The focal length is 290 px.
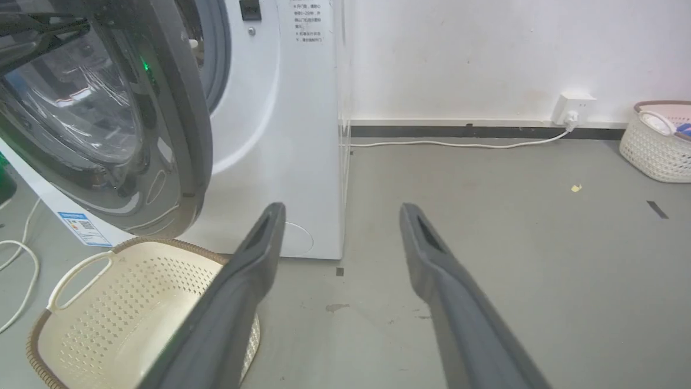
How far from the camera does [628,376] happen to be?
0.460m

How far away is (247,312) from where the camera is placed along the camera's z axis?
2.90 inches

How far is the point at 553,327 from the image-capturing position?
1.730 ft

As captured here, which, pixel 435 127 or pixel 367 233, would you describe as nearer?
pixel 367 233

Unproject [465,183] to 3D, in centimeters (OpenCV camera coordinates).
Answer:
(33.8, -3.1, 83.0)

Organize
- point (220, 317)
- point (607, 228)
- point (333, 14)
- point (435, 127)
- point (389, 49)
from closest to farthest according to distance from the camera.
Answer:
point (220, 317)
point (333, 14)
point (607, 228)
point (389, 49)
point (435, 127)

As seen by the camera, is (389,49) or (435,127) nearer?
(389,49)

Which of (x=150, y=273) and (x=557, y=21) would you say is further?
(x=557, y=21)

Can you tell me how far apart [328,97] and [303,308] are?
40.4 cm

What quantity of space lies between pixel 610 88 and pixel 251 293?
1210 millimetres

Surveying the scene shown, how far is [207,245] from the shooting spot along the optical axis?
601mm

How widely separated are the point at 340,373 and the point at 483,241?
1.404ft

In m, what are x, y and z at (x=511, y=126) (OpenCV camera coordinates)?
(0.541, -0.223, 0.953)

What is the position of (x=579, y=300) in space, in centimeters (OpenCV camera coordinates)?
(45.9, 20.8, 56.4)

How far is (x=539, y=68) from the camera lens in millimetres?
852

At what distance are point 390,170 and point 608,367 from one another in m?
0.627

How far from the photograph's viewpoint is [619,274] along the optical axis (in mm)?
604

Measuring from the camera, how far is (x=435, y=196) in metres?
0.792

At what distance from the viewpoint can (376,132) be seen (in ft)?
3.280

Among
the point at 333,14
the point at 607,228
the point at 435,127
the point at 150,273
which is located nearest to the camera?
the point at 333,14

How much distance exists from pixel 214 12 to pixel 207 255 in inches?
13.95

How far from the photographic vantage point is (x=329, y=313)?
1.822 feet

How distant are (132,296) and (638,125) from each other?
1352 mm
